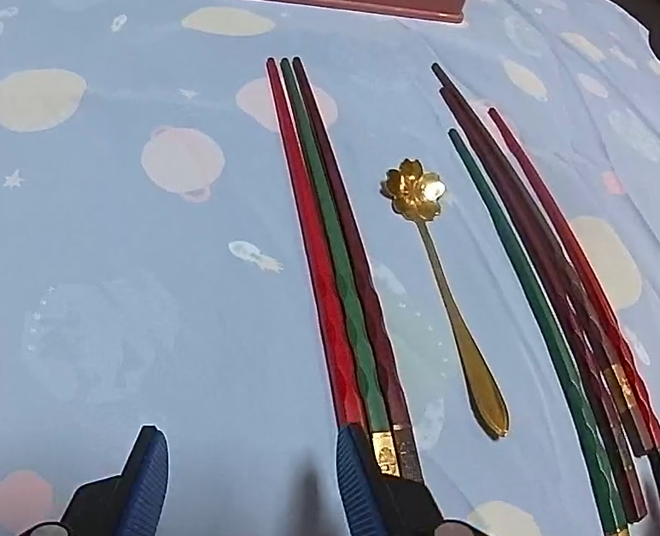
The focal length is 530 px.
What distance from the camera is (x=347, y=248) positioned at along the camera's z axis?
19.7cm

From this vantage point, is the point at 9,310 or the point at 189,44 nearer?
the point at 9,310

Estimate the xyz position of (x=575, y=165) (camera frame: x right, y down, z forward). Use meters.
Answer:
(0.145, -0.060, 0.279)

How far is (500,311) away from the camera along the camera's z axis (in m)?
0.20

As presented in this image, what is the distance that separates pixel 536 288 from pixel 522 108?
0.14 metres

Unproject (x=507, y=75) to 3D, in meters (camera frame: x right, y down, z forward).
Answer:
(0.122, -0.128, 0.322)

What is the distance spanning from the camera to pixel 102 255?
0.17 metres

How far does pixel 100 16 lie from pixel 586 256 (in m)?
0.30

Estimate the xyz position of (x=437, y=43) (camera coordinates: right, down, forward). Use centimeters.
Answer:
(7.5, -14.8, 32.2)

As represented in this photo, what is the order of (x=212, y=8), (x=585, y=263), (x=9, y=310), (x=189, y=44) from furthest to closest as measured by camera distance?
(x=212, y=8) > (x=189, y=44) > (x=585, y=263) > (x=9, y=310)

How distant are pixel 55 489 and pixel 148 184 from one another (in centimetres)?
12.0

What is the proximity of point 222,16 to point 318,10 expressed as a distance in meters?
0.07

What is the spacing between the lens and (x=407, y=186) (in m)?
0.22

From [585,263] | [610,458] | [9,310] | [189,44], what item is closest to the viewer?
[9,310]

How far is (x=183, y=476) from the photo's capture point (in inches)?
5.34

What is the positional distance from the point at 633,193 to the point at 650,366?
12.3cm

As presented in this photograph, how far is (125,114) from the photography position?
0.22m

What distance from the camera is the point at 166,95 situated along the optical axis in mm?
231

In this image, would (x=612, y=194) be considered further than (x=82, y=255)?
Yes

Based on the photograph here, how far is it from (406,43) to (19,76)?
22.7 cm

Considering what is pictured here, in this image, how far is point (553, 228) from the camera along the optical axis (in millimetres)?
241

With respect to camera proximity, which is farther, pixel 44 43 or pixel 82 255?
pixel 44 43

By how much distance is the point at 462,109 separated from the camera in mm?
277
